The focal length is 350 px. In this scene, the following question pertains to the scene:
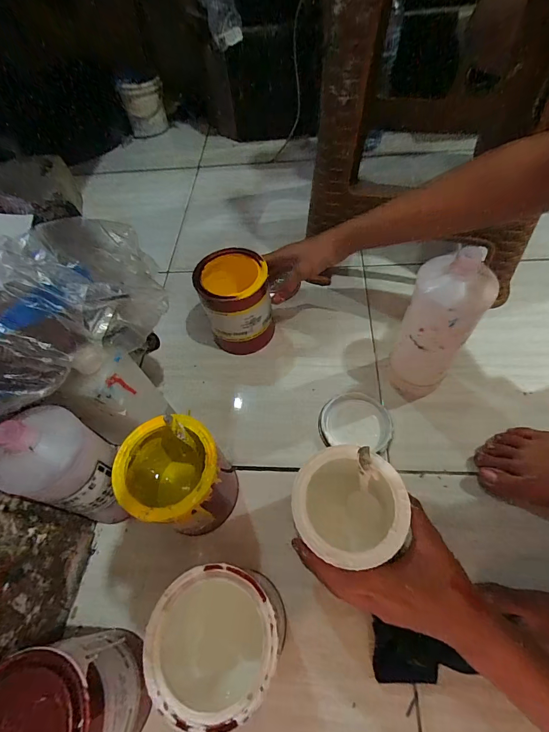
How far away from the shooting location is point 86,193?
0.856 metres

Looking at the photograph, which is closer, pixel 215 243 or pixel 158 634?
pixel 158 634

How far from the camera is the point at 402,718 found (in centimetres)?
34.8

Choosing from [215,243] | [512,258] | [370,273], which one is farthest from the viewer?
[215,243]

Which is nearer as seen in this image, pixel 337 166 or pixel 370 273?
pixel 337 166

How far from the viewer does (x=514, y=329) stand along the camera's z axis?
0.573 meters

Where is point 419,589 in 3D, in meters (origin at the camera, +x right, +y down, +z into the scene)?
(0.127, 0.196, 0.304)

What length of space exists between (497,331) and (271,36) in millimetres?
775

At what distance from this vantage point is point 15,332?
0.280 metres

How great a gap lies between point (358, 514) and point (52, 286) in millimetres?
394

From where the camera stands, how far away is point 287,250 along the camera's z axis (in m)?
0.522

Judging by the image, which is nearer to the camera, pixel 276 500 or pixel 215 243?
pixel 276 500

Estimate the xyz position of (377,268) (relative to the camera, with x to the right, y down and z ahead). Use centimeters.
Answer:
(20.1, -19.1, 67.5)

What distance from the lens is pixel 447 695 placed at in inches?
13.86

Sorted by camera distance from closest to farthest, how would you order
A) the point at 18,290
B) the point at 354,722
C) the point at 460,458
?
1. the point at 18,290
2. the point at 354,722
3. the point at 460,458

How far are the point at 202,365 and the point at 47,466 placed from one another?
0.299 m

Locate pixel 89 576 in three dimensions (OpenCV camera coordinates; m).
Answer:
(-0.232, 0.264, 0.435)

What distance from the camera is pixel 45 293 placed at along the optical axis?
29.7 centimetres

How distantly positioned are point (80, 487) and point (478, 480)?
46.8 centimetres

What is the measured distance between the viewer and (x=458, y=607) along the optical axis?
298mm

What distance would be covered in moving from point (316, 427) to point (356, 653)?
26.2 cm

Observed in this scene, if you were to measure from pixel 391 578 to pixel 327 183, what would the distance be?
0.508 metres

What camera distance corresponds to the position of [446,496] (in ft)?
1.478
